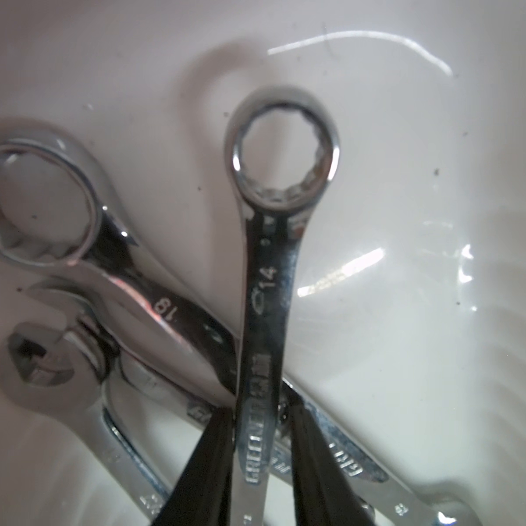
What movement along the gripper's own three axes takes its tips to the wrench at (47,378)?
left 6.2 cm, then up 2.0 cm, then back 0.0 cm
